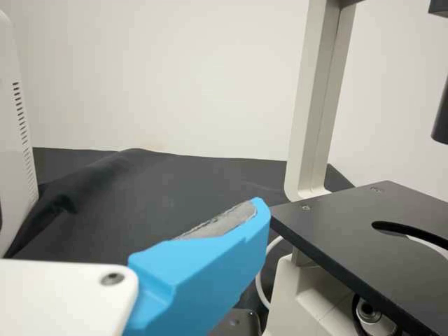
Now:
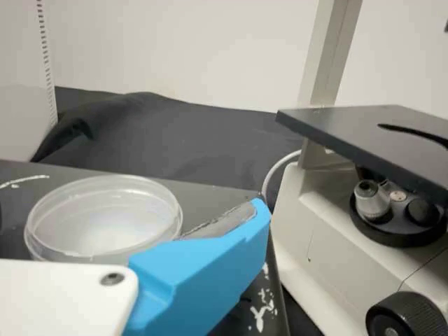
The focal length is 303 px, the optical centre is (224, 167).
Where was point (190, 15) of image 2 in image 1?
[173, 73]
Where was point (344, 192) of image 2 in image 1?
[344, 292]
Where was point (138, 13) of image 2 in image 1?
[121, 74]
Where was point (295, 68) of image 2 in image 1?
[280, 116]
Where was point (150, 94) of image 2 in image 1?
[138, 151]
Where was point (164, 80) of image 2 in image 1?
[151, 136]
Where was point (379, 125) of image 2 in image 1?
[374, 225]
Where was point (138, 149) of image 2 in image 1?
[125, 220]
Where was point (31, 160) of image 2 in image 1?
[7, 253]
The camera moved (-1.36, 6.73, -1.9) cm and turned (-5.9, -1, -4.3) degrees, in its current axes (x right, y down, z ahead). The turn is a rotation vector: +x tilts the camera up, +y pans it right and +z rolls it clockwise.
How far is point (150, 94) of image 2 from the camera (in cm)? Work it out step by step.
In image 1: (138, 151)
Lens distortion: small
Corrected for the turn = (138, 151) rotated by (5.9, 1, 4.3) degrees = (145, 113)
Parallax in y = 113 - 94 = 19 px
Pixels from centre = 113 - 167 = -54 px
Depth = (focal length * move down - pixels from centre * move ahead) / parallax = (303 * 6.73 - (-54) * (-1.9)) / 19 = (2039.19 - 102.6) / 19 = 1936.59 / 19 = 101.9 cm
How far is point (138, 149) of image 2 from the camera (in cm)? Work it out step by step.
In image 1: (125, 220)
Lens distortion: small
Corrected for the turn = (125, 220) rotated by (5.9, 1, 4.3) degrees = (129, 181)
Parallax in y = 181 - 149 = 32 px
Pixels from centre = 181 - 167 = 14 px
Depth = (focal length * move down - pixels from centre * move ahead) / parallax = (303 * 6.73 - 14 * (-1.9)) / 32 = (2039.19 - (-26.6)) / 32 = 2065.79 / 32 = 64.6 cm
